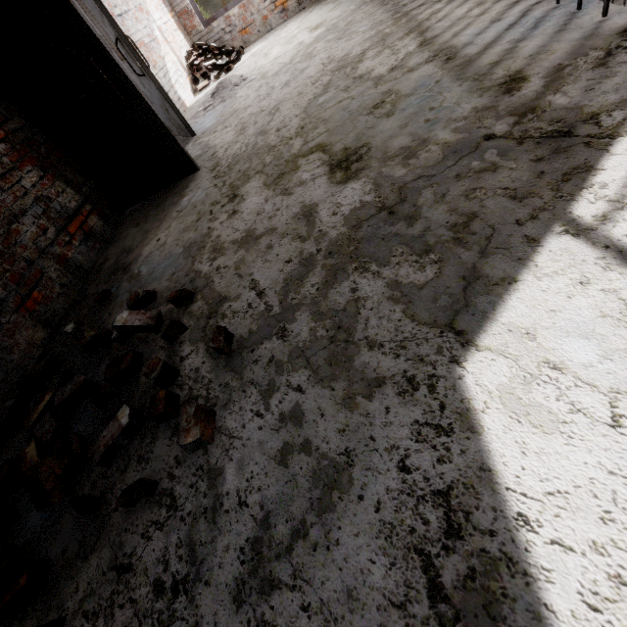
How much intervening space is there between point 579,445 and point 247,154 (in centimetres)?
347

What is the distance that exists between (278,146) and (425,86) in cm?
136

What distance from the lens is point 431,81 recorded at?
8.00 ft

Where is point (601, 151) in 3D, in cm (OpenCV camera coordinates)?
(126, -71, 138)

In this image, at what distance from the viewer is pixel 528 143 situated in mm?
1596

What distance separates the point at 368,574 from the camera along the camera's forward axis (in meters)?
0.89

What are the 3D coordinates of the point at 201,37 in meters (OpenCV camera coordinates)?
(-2.66, -6.54, 7.44)

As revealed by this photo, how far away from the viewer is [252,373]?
59.4 inches

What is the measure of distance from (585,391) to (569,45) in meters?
2.27

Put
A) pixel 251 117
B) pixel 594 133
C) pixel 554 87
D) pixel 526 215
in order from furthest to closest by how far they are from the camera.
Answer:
pixel 251 117 → pixel 554 87 → pixel 594 133 → pixel 526 215

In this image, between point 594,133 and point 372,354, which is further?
point 594,133

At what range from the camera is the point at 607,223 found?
1174 millimetres

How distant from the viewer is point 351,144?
242cm

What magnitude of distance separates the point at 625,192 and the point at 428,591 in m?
1.55

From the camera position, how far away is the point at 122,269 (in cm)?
295

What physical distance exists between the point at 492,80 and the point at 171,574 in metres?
3.15

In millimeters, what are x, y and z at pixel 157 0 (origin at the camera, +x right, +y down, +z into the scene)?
(-3242, -6494, 6504)

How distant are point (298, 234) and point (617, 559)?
187cm

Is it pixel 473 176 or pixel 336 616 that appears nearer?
pixel 336 616

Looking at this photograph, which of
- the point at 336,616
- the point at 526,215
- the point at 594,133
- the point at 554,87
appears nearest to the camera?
the point at 336,616

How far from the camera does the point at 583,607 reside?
27.4 inches

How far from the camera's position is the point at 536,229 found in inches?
50.8

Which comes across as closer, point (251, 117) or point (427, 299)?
point (427, 299)
